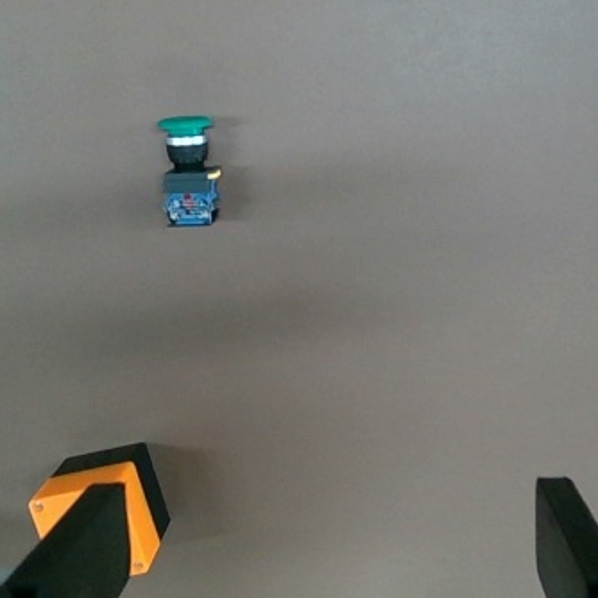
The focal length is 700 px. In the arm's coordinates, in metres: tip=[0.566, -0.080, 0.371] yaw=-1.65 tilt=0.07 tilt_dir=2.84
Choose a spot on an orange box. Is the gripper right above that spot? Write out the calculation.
Orange box: at (140, 495)
Going straight down, the gripper lands at: (366, 224)
Gap right in the picture ≈ -0.181 m
Gap up in the picture ≈ -0.207 m
Picture right, in the arm's axes = (cos(yaw), sin(yaw)) = (cos(-1.65), sin(-1.65)) = (-0.079, -0.997)
Picture up, in the arm's axes = (-sin(yaw), cos(yaw)) = (0.997, -0.079)
Move = gap right × picture right + gap up × picture up = -0.181 × (-0.079, -0.997) + (-0.207) × (0.997, -0.079) = (-0.192, 0.197) m
Target = tip + move = (0.566, -0.080) + (-0.192, 0.197) = (0.374, 0.117) m
Length of the move = √((-0.192)² + 0.197²) = 0.275 m
Lined up (within 0.02 m)? 0.275 ≥ 0.02, so no
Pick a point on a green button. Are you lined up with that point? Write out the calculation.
Green button: at (185, 176)
Going straight down, the gripper lands at: (366, 224)
Gap right in the picture ≈ -0.131 m
Gap up in the picture ≈ 0.042 m
Picture right, in the arm's axes = (cos(yaw), sin(yaw)) = (cos(-1.65), sin(-1.65)) = (-0.079, -0.997)
Picture up, in the arm's axes = (-sin(yaw), cos(yaw)) = (0.997, -0.079)
Move = gap right × picture right + gap up × picture up = -0.131 × (-0.079, -0.997) + 0.042 × (0.997, -0.079) = (0.052, 0.127) m
Target = tip + move = (0.566, -0.080) + (0.052, 0.127) = (0.618, 0.047) m
Length of the move = √(0.052² + 0.127²) = 0.137 m
Lined up (within 0.02 m)? 0.137 ≥ 0.02, so no
